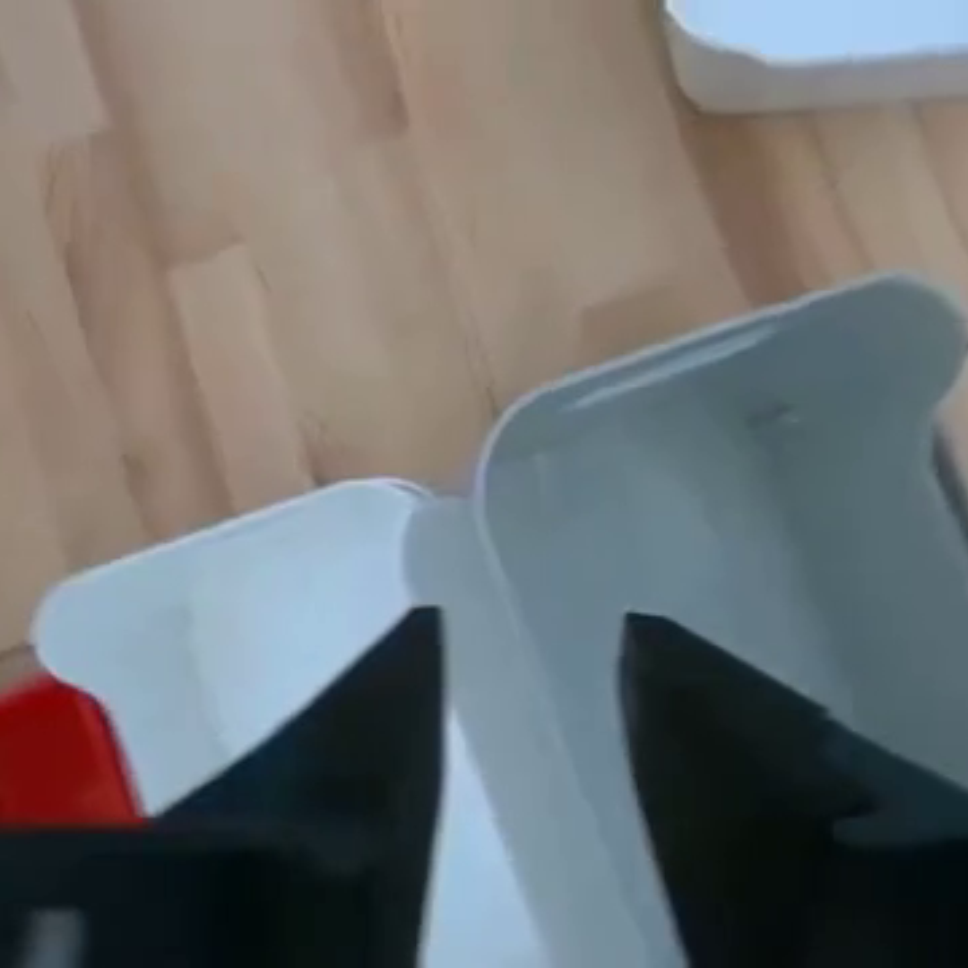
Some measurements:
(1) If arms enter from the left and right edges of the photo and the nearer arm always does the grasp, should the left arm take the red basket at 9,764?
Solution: Yes
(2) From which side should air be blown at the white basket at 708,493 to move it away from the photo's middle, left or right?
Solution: Left
